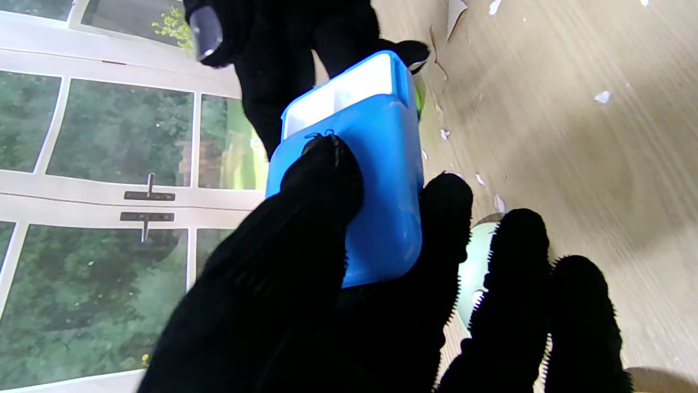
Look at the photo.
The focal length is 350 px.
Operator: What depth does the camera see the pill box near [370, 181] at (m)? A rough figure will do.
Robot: 0.11 m.
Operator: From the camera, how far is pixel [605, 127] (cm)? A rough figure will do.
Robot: 21 cm.
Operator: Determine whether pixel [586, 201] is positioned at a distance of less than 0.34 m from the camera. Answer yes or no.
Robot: Yes.
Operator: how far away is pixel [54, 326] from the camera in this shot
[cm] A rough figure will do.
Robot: 46 cm.
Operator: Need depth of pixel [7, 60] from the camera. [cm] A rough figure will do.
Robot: 61 cm.
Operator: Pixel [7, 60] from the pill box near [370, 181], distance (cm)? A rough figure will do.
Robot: 84 cm.
